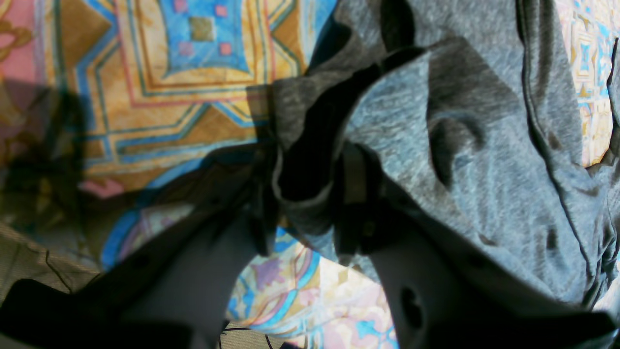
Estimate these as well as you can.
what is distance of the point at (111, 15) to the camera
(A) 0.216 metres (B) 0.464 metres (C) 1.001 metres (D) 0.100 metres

(D) 0.100 metres

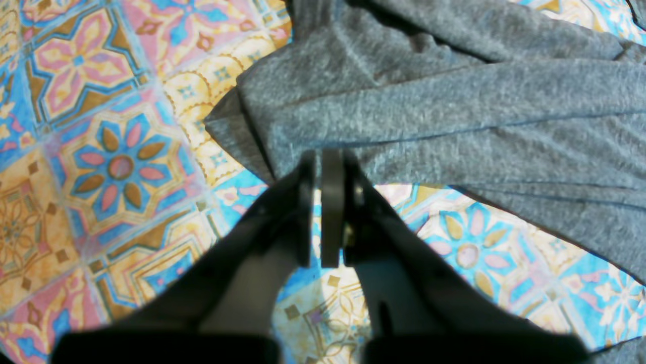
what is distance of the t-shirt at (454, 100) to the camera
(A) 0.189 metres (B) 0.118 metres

(A) 0.189 metres

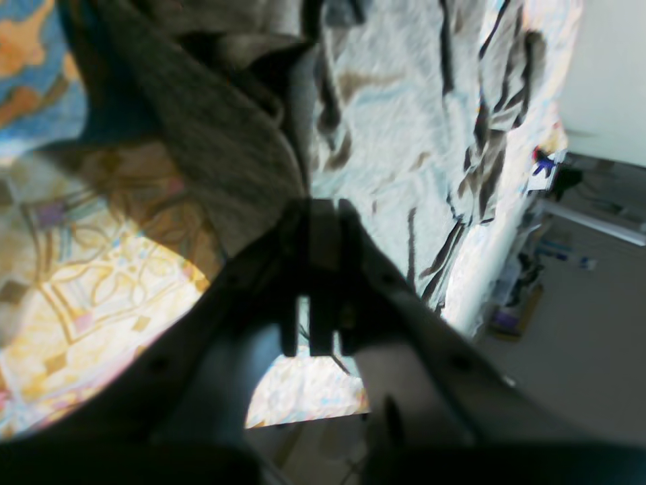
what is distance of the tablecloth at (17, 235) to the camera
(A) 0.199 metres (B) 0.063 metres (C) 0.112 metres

(C) 0.112 metres

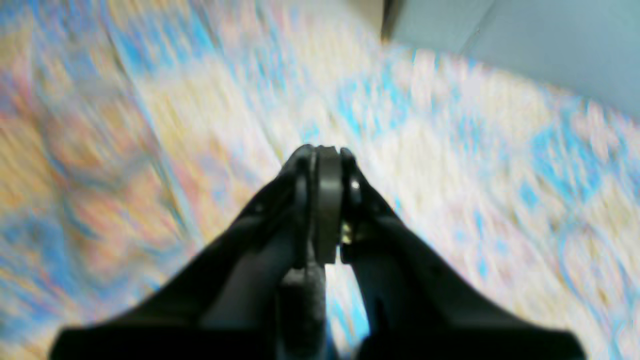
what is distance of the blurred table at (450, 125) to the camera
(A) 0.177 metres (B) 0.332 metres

(B) 0.332 metres

